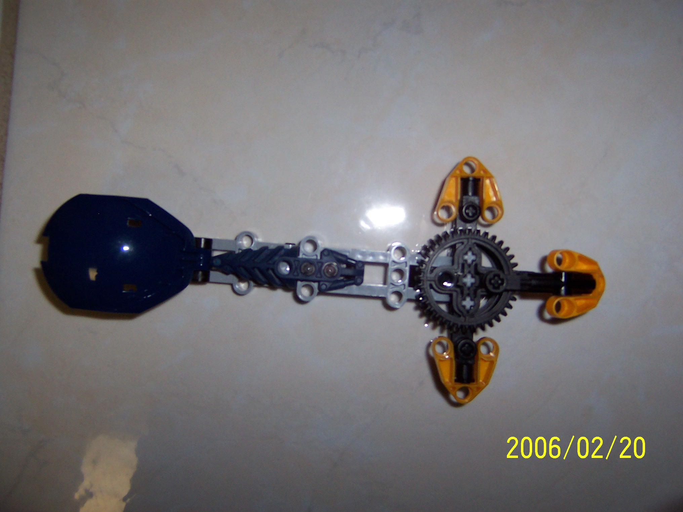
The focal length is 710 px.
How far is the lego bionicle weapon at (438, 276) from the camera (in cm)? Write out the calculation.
Endpoints: (85, 194), (580, 314)
Physical size ≈ 18.2 cm
Size in the image = √((580 − 85)² + (314 − 194)²) = 509 px
Depth = focal length × physical size ÷ size in the image = 710 × 18.2 ÷ 509 = 25.4 cm
